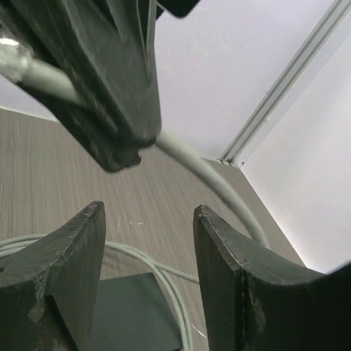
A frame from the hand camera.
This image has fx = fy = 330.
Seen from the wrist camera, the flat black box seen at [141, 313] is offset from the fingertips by 0.5 inches left.
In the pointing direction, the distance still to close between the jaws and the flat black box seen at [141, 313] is 1.5 inches.
